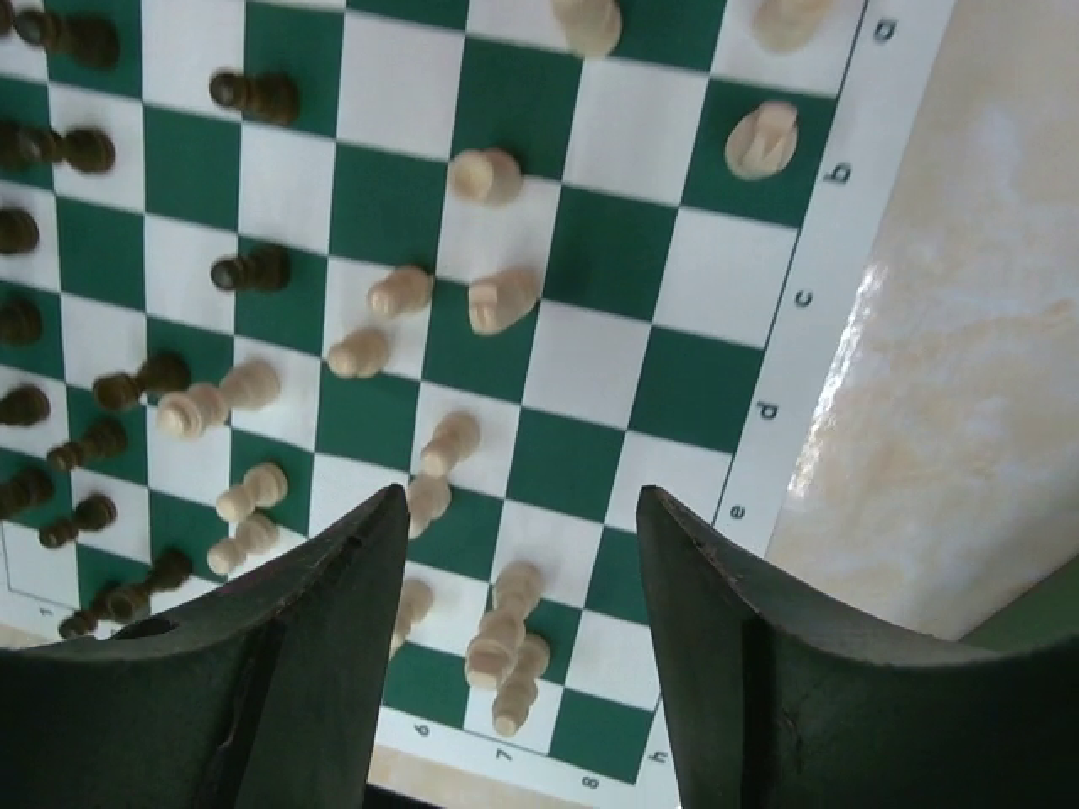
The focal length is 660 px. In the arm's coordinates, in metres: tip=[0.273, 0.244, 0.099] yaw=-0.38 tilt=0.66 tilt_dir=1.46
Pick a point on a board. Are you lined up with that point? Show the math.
Board: pixel (668, 361)
Where the gripper would land if lowered vertically: (573, 414)
Gap right in the image ≈ 0.031 m
Gap up in the image ≈ 0.020 m
Image right, in the arm's axes = (cos(yaw), sin(yaw)) = (cos(-0.38), sin(-0.38)) = (0.929, -0.371)
Image up, in the arm's axes = (-sin(yaw), cos(yaw)) = (0.371, 0.929)
Move = gap right * image right + gap up * image up = 0.031 * (0.929, -0.371) + 0.020 * (0.371, 0.929) = (0.036, 0.007) m
Goal = tip + move = (0.273, 0.244) + (0.036, 0.007) = (0.309, 0.251) m
Distance to move = sqrt(0.036^2 + 0.007^2) = 0.037 m
Lined up (within 0.02 m)? 0.037 >= 0.02, so no
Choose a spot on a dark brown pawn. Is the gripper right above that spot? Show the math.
Dark brown pawn: pixel (267, 96)
Where the gripper would land if lowered vertically: (573, 414)
Gap right in the image ≈ -0.094 m
Gap up in the image ≈ 0.099 m
Image right, in the arm's axes = (cos(yaw), sin(yaw)) = (cos(-0.38), sin(-0.38)) = (0.929, -0.371)
Image up, in the arm's axes = (-sin(yaw), cos(yaw)) = (0.371, 0.929)
Move = gap right * image right + gap up * image up = -0.094 * (0.929, -0.371) + 0.099 * (0.371, 0.929) = (-0.051, 0.127) m
Goal = tip + move = (0.273, 0.244) + (-0.051, 0.127) = (0.222, 0.371) m
Distance to move = sqrt((-0.051)^2 + 0.127^2) = 0.137 m
Lined up (within 0.02 m)? 0.137 >= 0.02, so no
